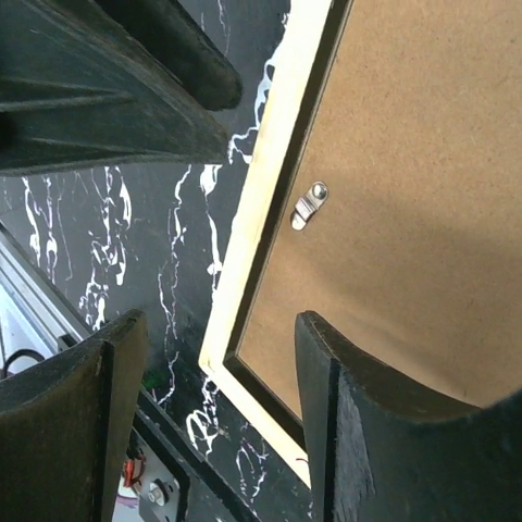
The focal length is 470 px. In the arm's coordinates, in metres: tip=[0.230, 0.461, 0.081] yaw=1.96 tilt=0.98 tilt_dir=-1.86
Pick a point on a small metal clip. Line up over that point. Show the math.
Small metal clip: at (313, 200)
Going straight down, the gripper lands at: (324, 281)
Error right in the picture ≈ -0.006 m
Error up in the picture ≈ 0.031 m
Picture right, in the arm's axes = (cos(yaw), sin(yaw)) = (cos(1.96), sin(1.96)) = (-0.379, 0.925)
Picture up, in the arm's axes = (-sin(yaw), cos(yaw)) = (-0.925, -0.379)
Move = error right × picture right + error up × picture up = -0.006 × (-0.379, 0.925) + 0.031 × (-0.925, -0.379) = (-0.026, -0.017) m
New position = tip + move = (0.230, 0.461) + (-0.026, -0.017) = (0.204, 0.444) m
Distance to move = √((-0.026)² + (-0.017)²) = 0.031 m
Lined up to begin with (within 0.02 m)? 0.031 ≥ 0.02, so no
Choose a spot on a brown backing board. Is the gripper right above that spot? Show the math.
Brown backing board: at (496, 255)
Going straight down, the gripper lands at: (324, 281)
Error right in the picture ≈ 0.060 m
Error up in the picture ≈ 0.025 m
Picture right, in the arm's axes = (cos(yaw), sin(yaw)) = (cos(1.96), sin(1.96)) = (-0.379, 0.925)
Picture up, in the arm's axes = (-sin(yaw), cos(yaw)) = (-0.925, -0.379)
Move = error right × picture right + error up × picture up = 0.060 × (-0.379, 0.925) + 0.025 × (-0.925, -0.379) = (-0.046, 0.046) m
New position = tip + move = (0.230, 0.461) + (-0.046, 0.046) = (0.184, 0.507) m
Distance to move = √((-0.046)² + 0.046²) = 0.065 m
Lined up (within 0.02 m)? 0.065 ≥ 0.02, so no
